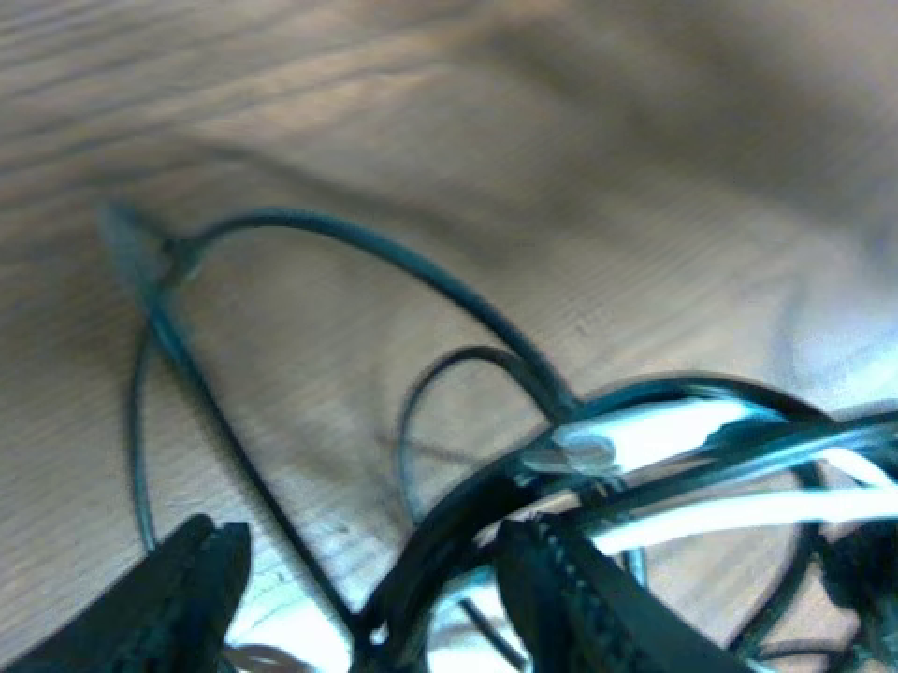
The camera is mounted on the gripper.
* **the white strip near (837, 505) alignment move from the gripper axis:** 8.0 cm to the right / 0.1 cm up.
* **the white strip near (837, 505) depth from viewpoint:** 10.3 cm.
